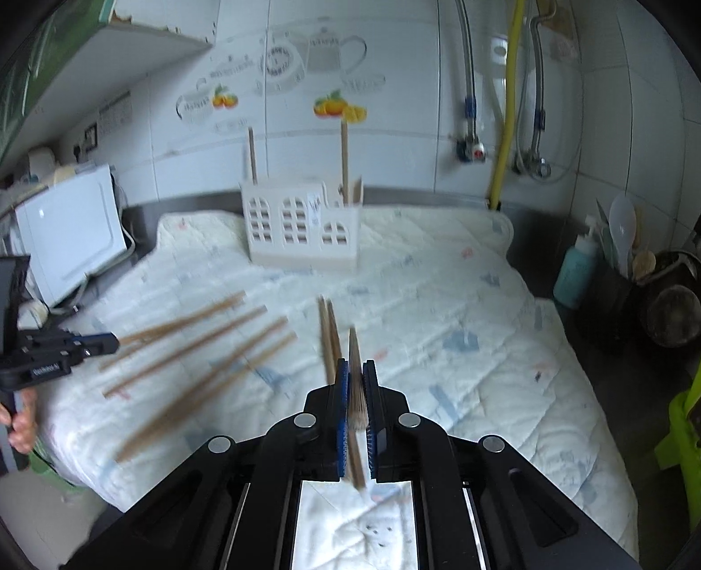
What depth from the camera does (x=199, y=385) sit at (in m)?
0.231

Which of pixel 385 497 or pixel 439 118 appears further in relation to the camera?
pixel 439 118

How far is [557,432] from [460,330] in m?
0.167

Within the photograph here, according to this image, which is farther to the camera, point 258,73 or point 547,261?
point 547,261

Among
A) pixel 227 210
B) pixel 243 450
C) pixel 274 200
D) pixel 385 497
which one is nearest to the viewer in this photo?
pixel 243 450

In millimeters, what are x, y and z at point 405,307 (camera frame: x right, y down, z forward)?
(71, 29, 351)

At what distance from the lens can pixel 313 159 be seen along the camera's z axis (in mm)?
492

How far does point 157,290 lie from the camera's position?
0.386m

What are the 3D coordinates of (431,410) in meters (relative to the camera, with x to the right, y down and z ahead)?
(0.070, 0.108, 0.212)

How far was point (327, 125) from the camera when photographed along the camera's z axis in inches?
17.94

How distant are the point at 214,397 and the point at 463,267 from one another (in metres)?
0.426

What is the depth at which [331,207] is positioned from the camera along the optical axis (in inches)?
15.39

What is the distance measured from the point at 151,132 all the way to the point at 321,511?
790 mm

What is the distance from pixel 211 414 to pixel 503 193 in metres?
0.583

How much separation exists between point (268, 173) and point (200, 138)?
0.631 ft

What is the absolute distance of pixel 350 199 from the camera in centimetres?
39.5

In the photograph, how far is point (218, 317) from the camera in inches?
12.86

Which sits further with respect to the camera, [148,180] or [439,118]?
[148,180]

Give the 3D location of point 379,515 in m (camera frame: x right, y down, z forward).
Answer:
(0.019, 0.154, 0.135)

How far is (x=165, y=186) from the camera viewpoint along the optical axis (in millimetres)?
542

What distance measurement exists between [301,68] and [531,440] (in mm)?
644

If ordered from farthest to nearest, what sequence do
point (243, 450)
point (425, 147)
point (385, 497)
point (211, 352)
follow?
point (425, 147), point (211, 352), point (385, 497), point (243, 450)

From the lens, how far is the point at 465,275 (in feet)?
1.415
